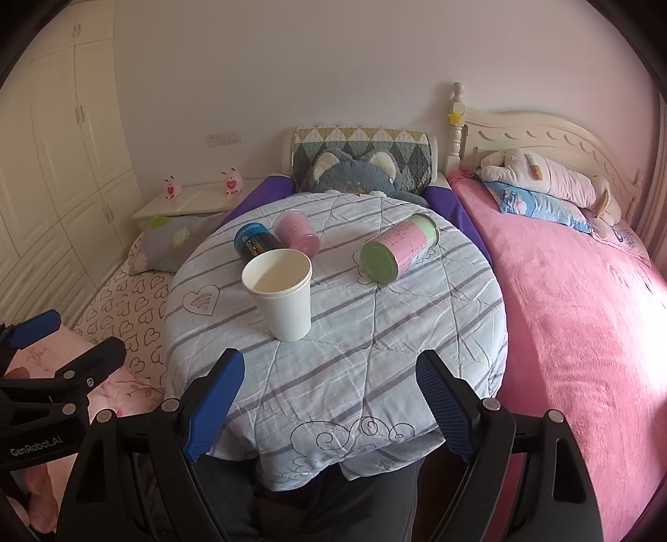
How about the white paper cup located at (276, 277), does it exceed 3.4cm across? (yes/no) Yes
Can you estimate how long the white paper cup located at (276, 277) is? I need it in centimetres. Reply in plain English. Along its longest axis, the white paper cup located at (276, 277) measures 10.2cm.
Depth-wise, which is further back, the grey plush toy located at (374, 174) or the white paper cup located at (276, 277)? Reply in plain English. Depth comparison of the grey plush toy located at (374, 174) and the white paper cup located at (276, 277): the farther is the grey plush toy.
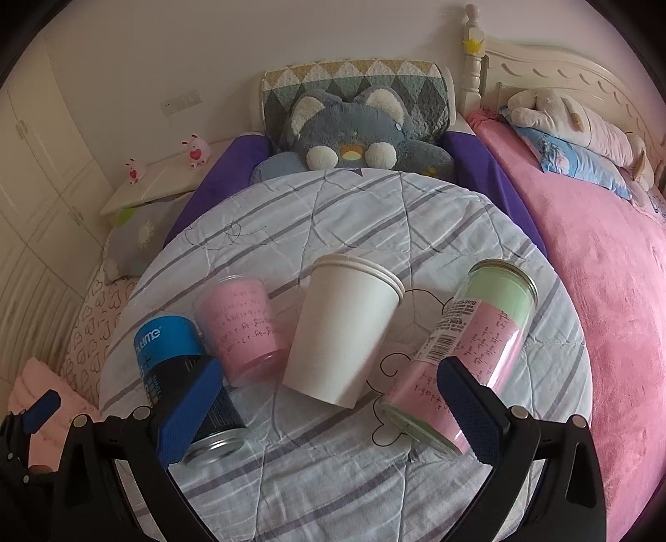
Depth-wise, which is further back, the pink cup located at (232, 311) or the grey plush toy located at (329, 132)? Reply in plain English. Depth comparison of the pink cup located at (232, 311) and the grey plush toy located at (329, 132): the farther is the grey plush toy.
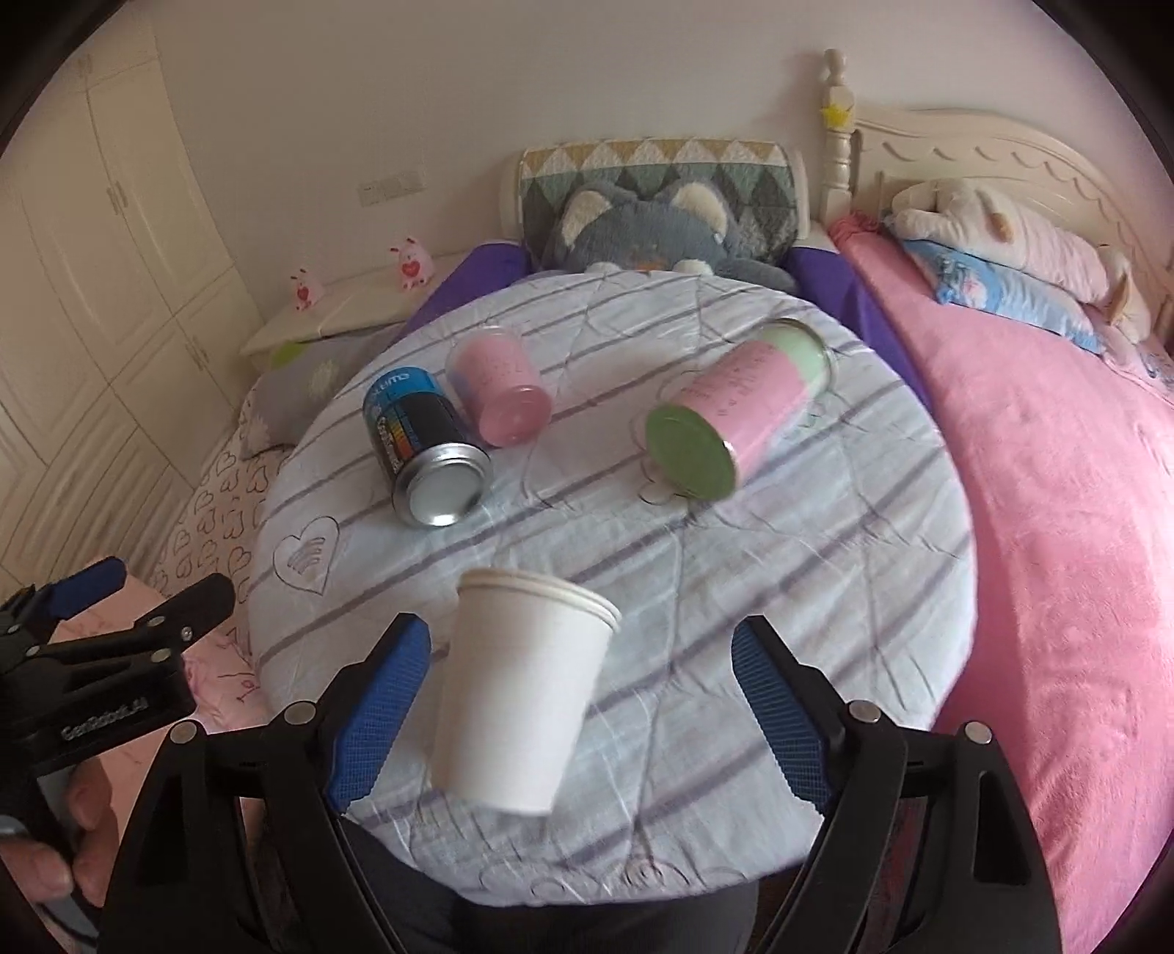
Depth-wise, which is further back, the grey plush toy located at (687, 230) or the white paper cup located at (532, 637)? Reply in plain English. Depth comparison of the grey plush toy located at (687, 230) and the white paper cup located at (532, 637): the farther is the grey plush toy.
